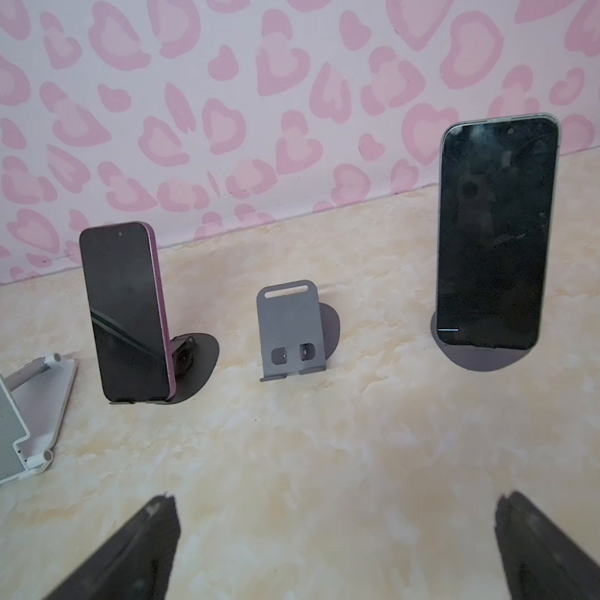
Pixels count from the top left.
Would turning the camera left swing it toward or away from the phone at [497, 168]? Answer: away from
Which side of the phone do I put my fingers on to slide it closer to the gripper, right or left, in the camera view? Answer: right
